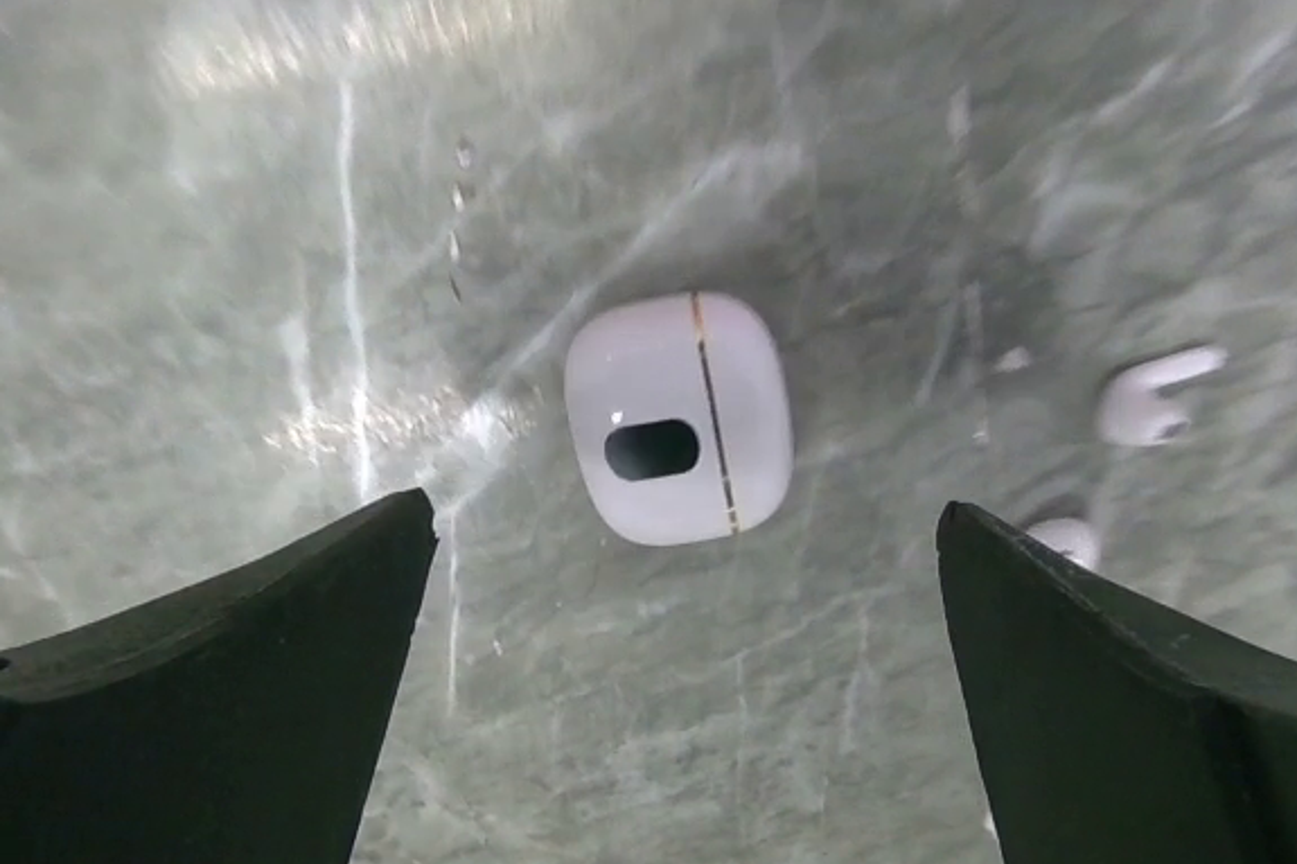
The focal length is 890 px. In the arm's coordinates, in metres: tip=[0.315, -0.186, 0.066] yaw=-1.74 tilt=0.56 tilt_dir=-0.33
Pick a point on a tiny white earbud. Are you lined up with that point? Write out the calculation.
Tiny white earbud: pixel (1070, 531)
Where the gripper would land: (675, 451)
Error right in the image ≈ 0.094 m
Error up in the image ≈ -0.029 m
Image right, in the arm's axes = (cos(yaw), sin(yaw)) = (cos(-1.74), sin(-1.74)) = (-0.168, -0.986)
Image up, in the arm's axes = (-sin(yaw), cos(yaw)) = (0.986, -0.168)
Move = error right × image right + error up × image up = 0.094 × (-0.168, -0.986) + (-0.029) × (0.986, -0.168) = (-0.044, -0.088) m
Goal = tip + move = (0.315, -0.186) + (-0.044, -0.088) = (0.271, -0.274) m
Distance to move = √((-0.044)² + (-0.088)²) = 0.098 m
Lined up (within 0.02 m)? 0.098 ≥ 0.02, so no
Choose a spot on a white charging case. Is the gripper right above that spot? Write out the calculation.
White charging case: pixel (680, 416)
Where the gripper would land: (675, 451)
Error right in the image ≈ 0.001 m
Error up in the image ≈ 0.007 m
Image right, in the arm's axes = (cos(yaw), sin(yaw)) = (cos(-1.74), sin(-1.74)) = (-0.168, -0.986)
Image up, in the arm's axes = (-sin(yaw), cos(yaw)) = (0.986, -0.168)
Move = error right × image right + error up × image up = 0.001 × (-0.168, -0.986) + 0.007 × (0.986, -0.168) = (0.007, -0.002) m
Goal = tip + move = (0.315, -0.186) + (0.007, -0.002) = (0.322, -0.188) m
Distance to move = √(0.007² + (-0.002)²) = 0.007 m
Lined up (within 0.02 m)? 0.007 < 0.02, so yes
